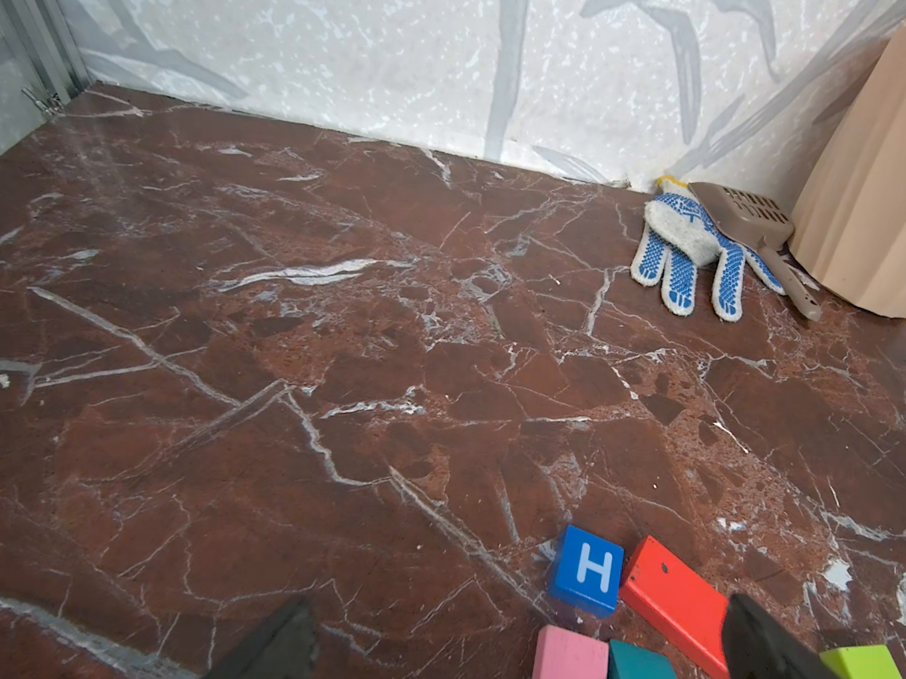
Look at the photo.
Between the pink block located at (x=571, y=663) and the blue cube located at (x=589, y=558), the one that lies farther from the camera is the blue cube.
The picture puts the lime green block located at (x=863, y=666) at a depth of 21.6 centimetres.
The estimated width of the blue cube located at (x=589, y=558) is 3.2 centimetres.
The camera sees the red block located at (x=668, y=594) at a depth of 21.6 centimetres.
